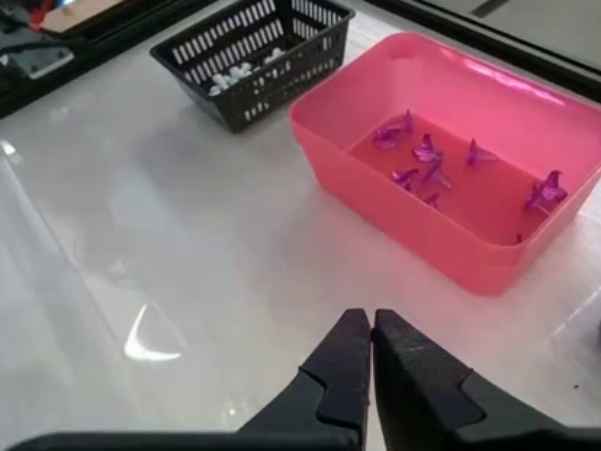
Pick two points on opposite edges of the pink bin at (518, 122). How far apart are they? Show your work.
Real span ~ 13.5 cm
Edges: (384, 231), (498, 68)
Apparent span = sqrt((498 - 384)**2 + (231 - 68)**2) = 199 px
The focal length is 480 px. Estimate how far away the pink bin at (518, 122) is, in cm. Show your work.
Depth = focal length * real span / apparent span = 480 * 13.5 / 199 = 32.6 cm
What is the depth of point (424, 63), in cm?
35.8
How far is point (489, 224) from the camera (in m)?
0.323
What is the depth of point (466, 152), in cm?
36.2
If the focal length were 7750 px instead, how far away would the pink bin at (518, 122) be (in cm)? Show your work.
Depth = focal length * real span / apparent span = 7750 * 13.5 / 199 = 525.8 cm
